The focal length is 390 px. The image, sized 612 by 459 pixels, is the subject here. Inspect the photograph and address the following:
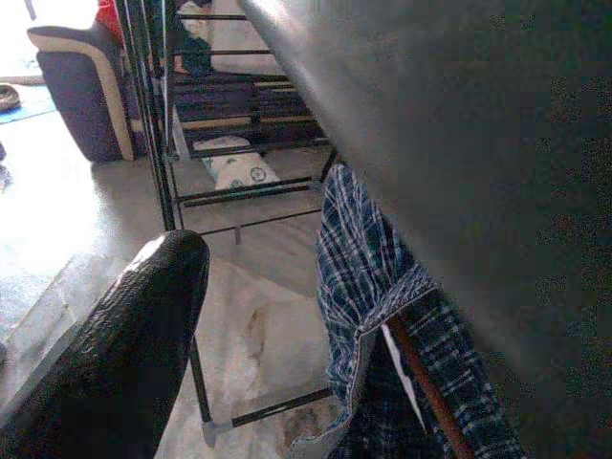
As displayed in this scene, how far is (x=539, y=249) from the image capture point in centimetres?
6.5

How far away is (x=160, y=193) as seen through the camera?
56.1cm

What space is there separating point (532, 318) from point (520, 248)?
13 mm

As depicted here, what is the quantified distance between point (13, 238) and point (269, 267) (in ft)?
2.239

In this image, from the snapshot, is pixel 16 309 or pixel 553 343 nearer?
pixel 553 343

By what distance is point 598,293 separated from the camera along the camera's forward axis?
0.198 ft

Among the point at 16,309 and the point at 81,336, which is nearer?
the point at 81,336

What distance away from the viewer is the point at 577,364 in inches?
2.57

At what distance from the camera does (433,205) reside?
3.00 inches

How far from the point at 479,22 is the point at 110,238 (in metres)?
1.151

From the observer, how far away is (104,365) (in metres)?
0.060

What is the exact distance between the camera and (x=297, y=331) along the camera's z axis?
89.4 centimetres

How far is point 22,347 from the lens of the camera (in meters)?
0.788

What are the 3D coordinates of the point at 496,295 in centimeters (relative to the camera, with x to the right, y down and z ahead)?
(3.4, 1.3, 7.2)

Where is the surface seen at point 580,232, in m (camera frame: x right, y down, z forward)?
(0.042, 0.001, 0.060)
